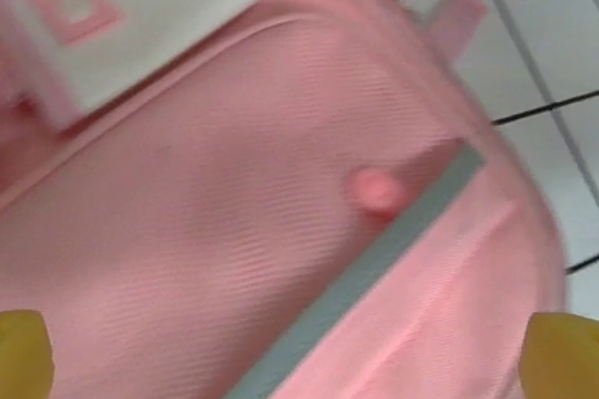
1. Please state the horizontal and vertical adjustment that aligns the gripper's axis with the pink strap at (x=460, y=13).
12.3 centimeters to the right / 5.0 centimeters down
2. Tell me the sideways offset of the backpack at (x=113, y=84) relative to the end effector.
5.8 centimeters to the left
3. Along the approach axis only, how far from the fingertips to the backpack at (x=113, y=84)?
~12.4 centimeters
